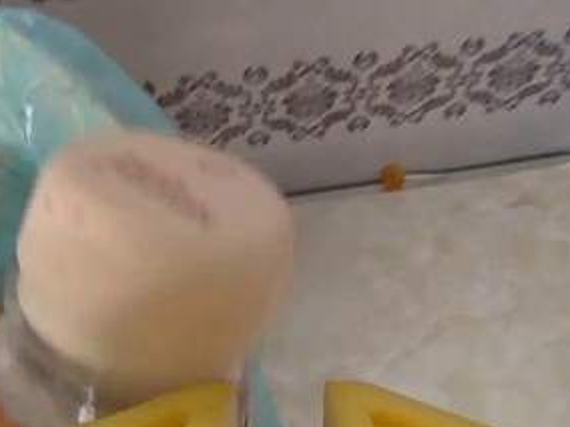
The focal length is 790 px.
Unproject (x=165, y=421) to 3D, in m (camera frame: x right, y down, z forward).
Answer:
(-0.012, 0.021, 0.083)

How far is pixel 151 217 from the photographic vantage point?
9.0cm

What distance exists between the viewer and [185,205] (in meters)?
0.093

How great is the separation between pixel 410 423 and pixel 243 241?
0.028 meters

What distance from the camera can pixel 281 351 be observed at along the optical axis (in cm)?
44.3

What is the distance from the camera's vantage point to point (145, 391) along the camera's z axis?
0.315ft

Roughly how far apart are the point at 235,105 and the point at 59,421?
13.57 inches

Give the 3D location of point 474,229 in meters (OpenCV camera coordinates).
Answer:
(0.114, 0.009, 0.481)

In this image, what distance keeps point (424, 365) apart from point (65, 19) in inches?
10.21

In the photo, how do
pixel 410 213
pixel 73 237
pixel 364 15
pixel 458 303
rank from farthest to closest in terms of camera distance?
pixel 410 213
pixel 458 303
pixel 364 15
pixel 73 237

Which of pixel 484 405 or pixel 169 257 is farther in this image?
pixel 484 405

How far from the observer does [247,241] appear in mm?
94

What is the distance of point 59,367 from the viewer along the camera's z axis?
0.314ft

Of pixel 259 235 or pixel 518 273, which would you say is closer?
pixel 259 235

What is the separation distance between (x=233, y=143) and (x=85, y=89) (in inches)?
12.21

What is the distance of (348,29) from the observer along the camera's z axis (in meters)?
0.395

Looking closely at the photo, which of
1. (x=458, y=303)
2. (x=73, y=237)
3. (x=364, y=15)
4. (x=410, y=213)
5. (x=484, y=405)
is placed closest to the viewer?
(x=73, y=237)

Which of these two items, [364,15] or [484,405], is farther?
[484,405]

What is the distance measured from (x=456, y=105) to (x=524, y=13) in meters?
0.078

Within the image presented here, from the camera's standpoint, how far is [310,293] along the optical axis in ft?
1.507

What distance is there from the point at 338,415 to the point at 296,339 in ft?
1.202

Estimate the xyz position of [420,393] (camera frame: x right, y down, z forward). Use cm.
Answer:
(7.1, 9.4, 43.1)

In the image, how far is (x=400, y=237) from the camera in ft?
1.567
